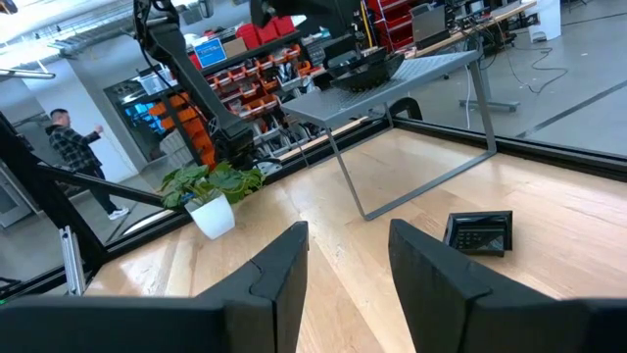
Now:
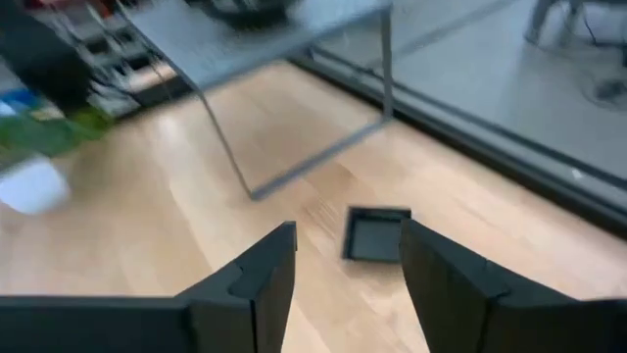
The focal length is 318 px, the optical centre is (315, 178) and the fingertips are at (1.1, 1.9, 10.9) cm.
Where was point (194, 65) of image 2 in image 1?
[325, 114]
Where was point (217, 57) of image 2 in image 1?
[341, 107]
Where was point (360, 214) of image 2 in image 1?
[462, 220]
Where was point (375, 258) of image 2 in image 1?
[477, 252]
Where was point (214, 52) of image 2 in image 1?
[338, 106]
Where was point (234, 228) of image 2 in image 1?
[350, 239]
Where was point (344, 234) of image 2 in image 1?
[445, 236]
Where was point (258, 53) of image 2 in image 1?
[368, 99]
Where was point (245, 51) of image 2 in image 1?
[359, 100]
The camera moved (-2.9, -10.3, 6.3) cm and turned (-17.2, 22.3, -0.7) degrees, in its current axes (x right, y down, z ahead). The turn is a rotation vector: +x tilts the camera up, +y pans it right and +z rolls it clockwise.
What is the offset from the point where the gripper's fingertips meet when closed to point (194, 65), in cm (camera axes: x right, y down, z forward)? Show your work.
Same point in image 1: (325, 114)
Lens distortion: small
Without the rotation = (325, 114) rotated by (17.2, -22.3, 0.7) degrees = (190, -6)
Parallax in y = -6 − 65 = -71 px
Pixels from centre = -6 − 178 = -184 px
Depth = (focal length × move down − pixels from centre × move ahead) ÷ parallax = (318 × (-10.3) − (-184) × 6.3) ÷ (-71) = (-3275.4 − (-1159.2)) ÷ (-71) = -2116.2 ÷ (-71) = 29.8 cm
Right of the camera ≈ -11.4 cm
Down from the camera ≈ -10.8 cm
From the fingertips = (right, down, depth) − fingertips = (-11.4, -10.8, 29.8) − (1.1, 1.9, 10.9) = (-12.5, -12.7, 18.9) cm
Would the fingertips close on that exact spot? no
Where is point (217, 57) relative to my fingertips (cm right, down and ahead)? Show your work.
Same point in image 1: (341, 107)
Lens distortion: small
Without the rotation = (341, 107) rotated by (17.2, -22.3, 0.7) degrees = (210, -12)
Parallax in y = -12 − 57 = -69 px
Pixels from centre = -12 − 178 = -190 px
Depth = (focal length × move down − pixels from centre × move ahead) ÷ parallax = (318 × (-10.3) − (-190) × 6.3) ÷ (-69) = (-3275.4 − (-1197)) ÷ (-69) = -2078.4 ÷ (-69) = 30.1 cm
Right of the camera = (x − centre x) × depth ÷ focal length = (217 − 315) × 30.1 ÷ 318 = -9.3 cm
Down from the camera = (y − centre y) × depth ÷ focal length = (57 − 178) × 30.1 ÷ 318 = -11.5 cm
From the fingertips = (right, down, depth) − fingertips = (-9.3, -11.5, 30.1) − (1.1, 1.9, 10.9) = (-10.4, -13.4, 19.2) cm
Would the fingertips close on that exact spot? no
